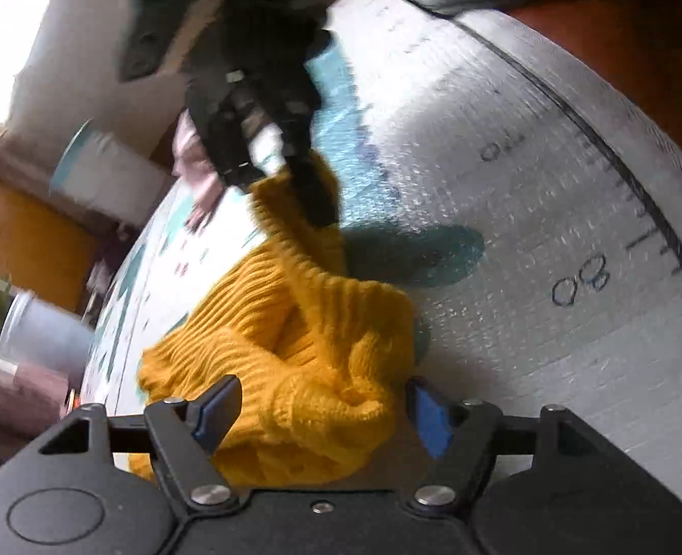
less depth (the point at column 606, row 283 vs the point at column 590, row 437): The point at column 590, row 437
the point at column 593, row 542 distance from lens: 4 cm
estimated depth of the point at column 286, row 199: 21 cm
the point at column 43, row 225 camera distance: 144 cm
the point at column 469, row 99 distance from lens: 22 cm
